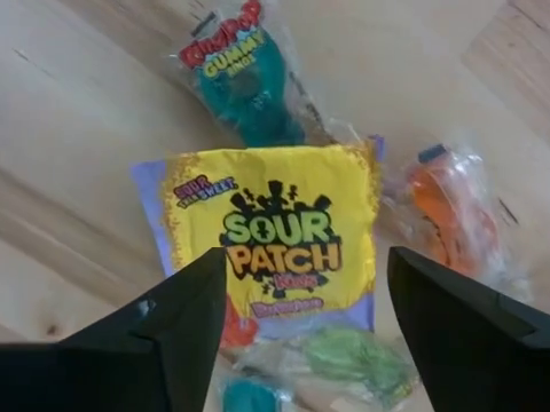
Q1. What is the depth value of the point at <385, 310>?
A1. 14.4 centimetres

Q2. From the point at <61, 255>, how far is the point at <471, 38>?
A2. 15.8 centimetres

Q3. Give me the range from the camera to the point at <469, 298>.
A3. 7.5 centimetres

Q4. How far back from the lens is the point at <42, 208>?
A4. 13.2 centimetres

